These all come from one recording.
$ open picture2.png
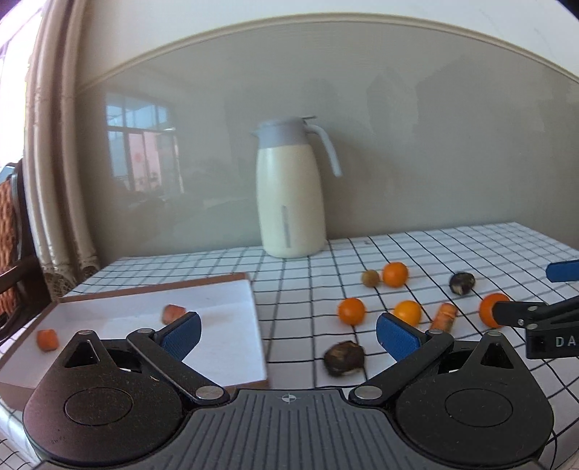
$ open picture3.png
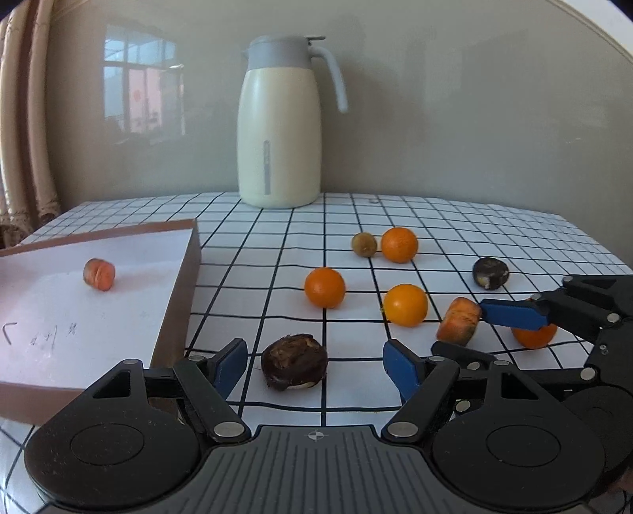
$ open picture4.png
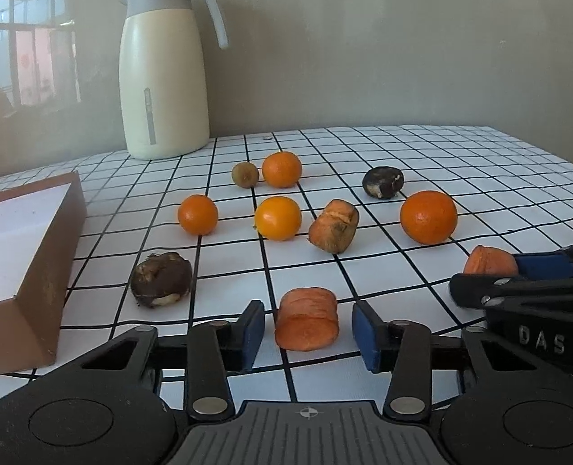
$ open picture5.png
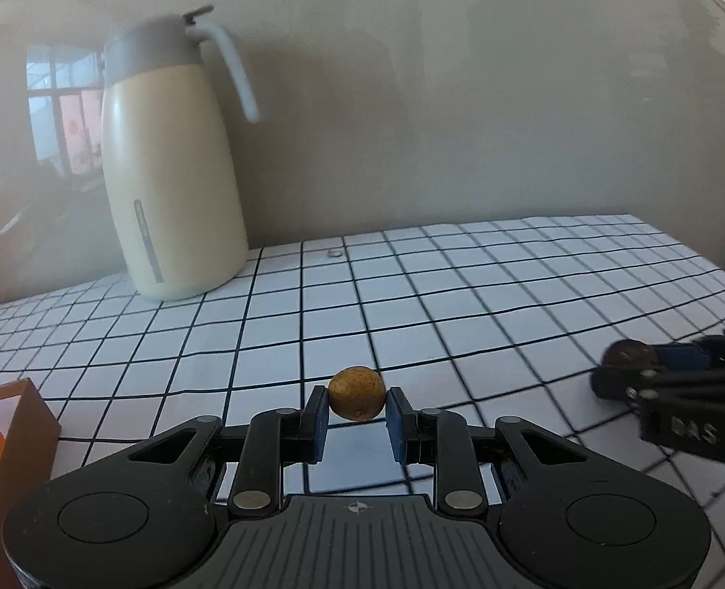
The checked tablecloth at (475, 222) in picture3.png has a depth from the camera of 432mm.
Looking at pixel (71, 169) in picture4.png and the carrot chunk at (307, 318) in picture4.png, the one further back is pixel (71, 169) in picture4.png.
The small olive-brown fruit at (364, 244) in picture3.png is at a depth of 304mm.
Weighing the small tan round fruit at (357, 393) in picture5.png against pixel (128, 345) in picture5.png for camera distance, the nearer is the small tan round fruit at (357, 393) in picture5.png.
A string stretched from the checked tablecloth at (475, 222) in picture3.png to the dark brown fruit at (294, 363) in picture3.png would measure 408mm.
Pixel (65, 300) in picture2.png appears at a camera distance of 321mm.
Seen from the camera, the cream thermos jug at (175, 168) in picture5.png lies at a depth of 270mm.
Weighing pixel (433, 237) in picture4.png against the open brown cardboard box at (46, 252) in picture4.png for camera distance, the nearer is the open brown cardboard box at (46, 252) in picture4.png.
